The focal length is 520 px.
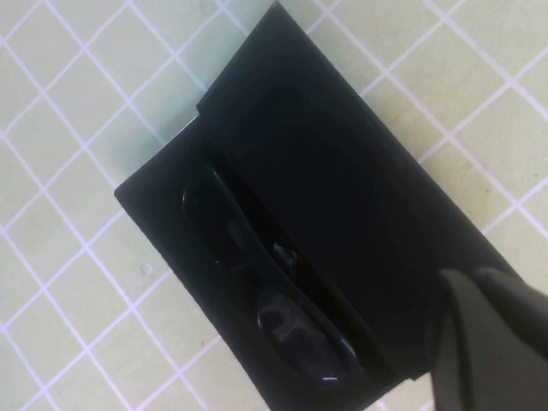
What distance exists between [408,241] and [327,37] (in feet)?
0.42

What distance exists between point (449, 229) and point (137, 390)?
0.20 metres

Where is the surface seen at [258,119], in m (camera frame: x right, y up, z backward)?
(-0.007, 0.047, -0.251)

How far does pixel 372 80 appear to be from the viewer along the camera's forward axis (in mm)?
280

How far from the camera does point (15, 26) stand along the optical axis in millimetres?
340

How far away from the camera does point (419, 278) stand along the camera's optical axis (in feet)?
0.75

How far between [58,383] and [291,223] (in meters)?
0.18

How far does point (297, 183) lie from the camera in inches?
9.68

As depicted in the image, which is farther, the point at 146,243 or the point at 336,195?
the point at 146,243

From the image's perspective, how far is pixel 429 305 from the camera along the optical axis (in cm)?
22.9

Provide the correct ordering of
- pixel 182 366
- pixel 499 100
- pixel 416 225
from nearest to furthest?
pixel 416 225 < pixel 499 100 < pixel 182 366

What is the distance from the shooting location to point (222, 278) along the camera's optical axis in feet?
0.84

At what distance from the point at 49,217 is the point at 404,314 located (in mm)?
222

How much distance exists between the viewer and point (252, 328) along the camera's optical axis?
0.828 feet

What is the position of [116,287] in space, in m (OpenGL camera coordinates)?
(-0.094, -0.042, -0.313)

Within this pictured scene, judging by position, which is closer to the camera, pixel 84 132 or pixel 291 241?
pixel 291 241

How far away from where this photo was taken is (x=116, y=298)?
312mm

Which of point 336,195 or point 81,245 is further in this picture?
point 81,245

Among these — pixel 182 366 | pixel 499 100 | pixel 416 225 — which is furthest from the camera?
pixel 182 366

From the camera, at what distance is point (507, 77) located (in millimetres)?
263

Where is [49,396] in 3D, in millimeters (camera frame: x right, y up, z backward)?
(-136, -109, -319)

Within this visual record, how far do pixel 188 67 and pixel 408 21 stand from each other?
4.96 inches

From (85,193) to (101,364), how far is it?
0.10 metres
